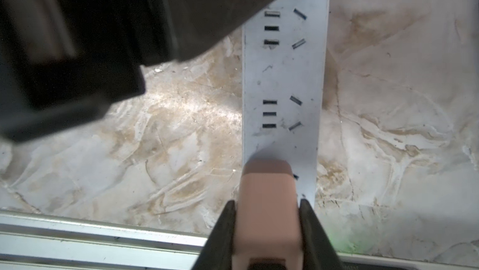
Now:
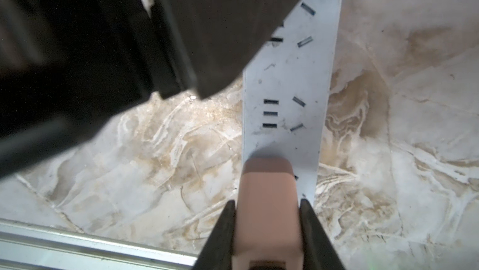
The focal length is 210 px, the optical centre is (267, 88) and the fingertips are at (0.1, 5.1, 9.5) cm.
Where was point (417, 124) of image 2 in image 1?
[362, 97]
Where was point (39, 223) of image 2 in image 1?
out of view
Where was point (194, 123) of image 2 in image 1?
[159, 96]
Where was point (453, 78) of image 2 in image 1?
[390, 56]
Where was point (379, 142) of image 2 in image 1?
[330, 113]
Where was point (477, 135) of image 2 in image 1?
[411, 106]
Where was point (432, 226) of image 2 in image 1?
[378, 190]
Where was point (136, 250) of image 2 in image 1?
[99, 229]
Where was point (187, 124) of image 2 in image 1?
[152, 97]
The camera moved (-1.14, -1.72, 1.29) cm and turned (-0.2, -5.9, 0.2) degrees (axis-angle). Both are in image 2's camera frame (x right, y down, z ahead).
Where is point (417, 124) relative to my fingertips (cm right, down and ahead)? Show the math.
Same point in image 1: (362, 97)
Lens distortion: small
With the camera's turn undone = (362, 97) rotated by (0.2, 5.9, -0.2) degrees = (389, 96)
Shift in x = 389 - 417 = -28 px
Pixels from centre = 389 - 267 = 122 px
Depth = (focal length * move right - pixels from centre * move ahead) / shift = (210 * (-1.14) - 122 * 1.29) / (-28) = (-239.4 - 157.38) / (-28) = -396.78 / (-28) = 14.2 cm
Right of the camera ≈ 10.3 cm
Down from the camera ≈ 2.2 cm
Offset = (right, down, depth) - fingertips = (10.3, 2.2, 14.2) - (0.1, 5.1, 9.5) = (10.2, -2.9, 4.7) cm
Between the fingers? no
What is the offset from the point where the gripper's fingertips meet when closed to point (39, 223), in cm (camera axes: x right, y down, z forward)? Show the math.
Same point in image 1: out of view, so can't triangulate
Depth ≈ 16.6 cm
Right of the camera ≈ -18.1 cm
Down from the camera ≈ 9.9 cm
Offset = (right, down, depth) - fingertips = (-18.1, 9.9, 16.6) - (0.1, 5.1, 9.5) = (-18.2, 4.8, 7.1) cm
Between the fingers? no
